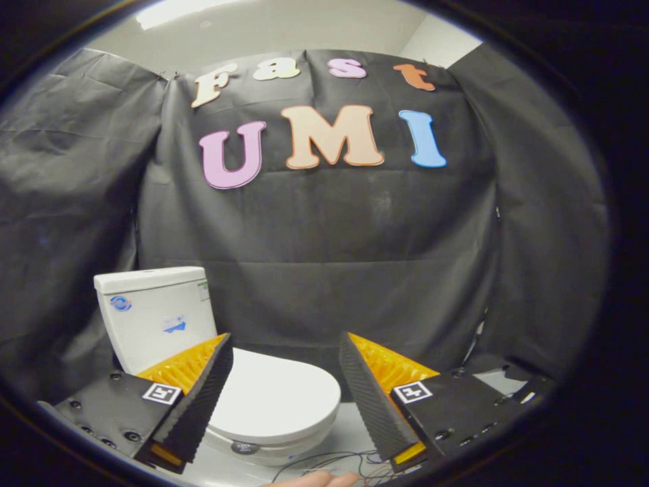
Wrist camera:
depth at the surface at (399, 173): 754 millimeters
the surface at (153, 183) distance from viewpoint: 740 millimeters
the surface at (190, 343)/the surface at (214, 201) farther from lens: The surface at (214, 201)
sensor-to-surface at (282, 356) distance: 745 millimeters
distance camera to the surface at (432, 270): 780 millimeters
